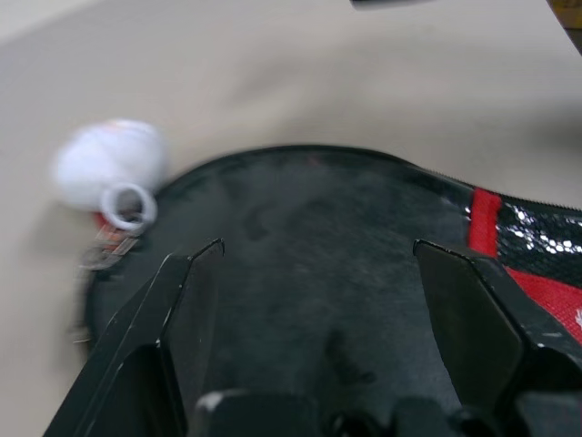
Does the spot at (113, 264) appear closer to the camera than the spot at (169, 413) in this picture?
no
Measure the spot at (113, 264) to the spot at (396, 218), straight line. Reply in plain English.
The distance separating the spot at (113, 264) and the spot at (396, 218) is roughly 144 millimetres.
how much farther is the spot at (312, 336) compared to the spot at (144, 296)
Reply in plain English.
Along the depth axis, the spot at (312, 336) lies beyond the spot at (144, 296) by 78 millimetres.
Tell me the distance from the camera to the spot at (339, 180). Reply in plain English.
In this image, the depth of the spot at (339, 180) is roughly 204 millimetres.
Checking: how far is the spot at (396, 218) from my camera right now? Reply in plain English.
In camera coordinates, the spot at (396, 218) has a depth of 185 millimetres.
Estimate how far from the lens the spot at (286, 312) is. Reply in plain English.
In camera coordinates, the spot at (286, 312) has a depth of 154 millimetres.
